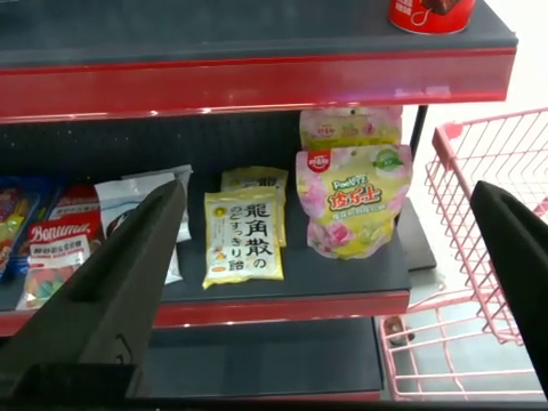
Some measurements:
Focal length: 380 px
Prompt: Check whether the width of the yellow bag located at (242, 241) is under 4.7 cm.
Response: No

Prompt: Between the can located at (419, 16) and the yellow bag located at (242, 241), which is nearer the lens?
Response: The can

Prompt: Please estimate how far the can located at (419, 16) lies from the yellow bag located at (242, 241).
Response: 45.1 cm

